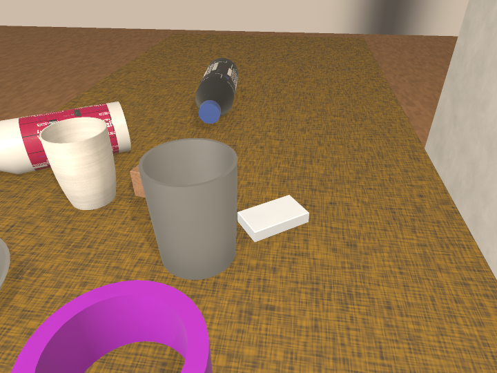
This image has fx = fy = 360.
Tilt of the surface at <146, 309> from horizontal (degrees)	90°
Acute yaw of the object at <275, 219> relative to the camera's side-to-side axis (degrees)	28°
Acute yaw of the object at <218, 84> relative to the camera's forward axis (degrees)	3°
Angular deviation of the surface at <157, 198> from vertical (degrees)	2°
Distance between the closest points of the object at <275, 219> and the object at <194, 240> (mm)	15 mm
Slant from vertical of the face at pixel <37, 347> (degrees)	90°
